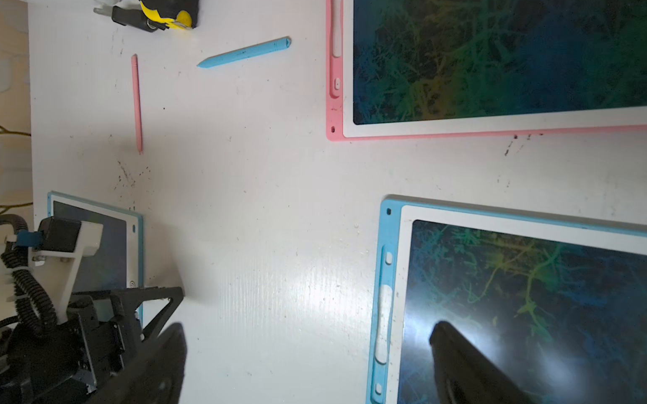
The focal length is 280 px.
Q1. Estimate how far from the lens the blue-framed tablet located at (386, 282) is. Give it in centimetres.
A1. 22.7cm

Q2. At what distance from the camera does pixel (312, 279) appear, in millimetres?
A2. 256mm

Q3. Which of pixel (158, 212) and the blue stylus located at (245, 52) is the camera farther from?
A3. pixel (158, 212)

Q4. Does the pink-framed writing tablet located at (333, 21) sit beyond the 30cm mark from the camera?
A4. no

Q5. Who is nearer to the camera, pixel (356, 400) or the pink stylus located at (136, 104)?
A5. pixel (356, 400)

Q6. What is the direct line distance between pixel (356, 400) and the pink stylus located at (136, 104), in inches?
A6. 15.4in

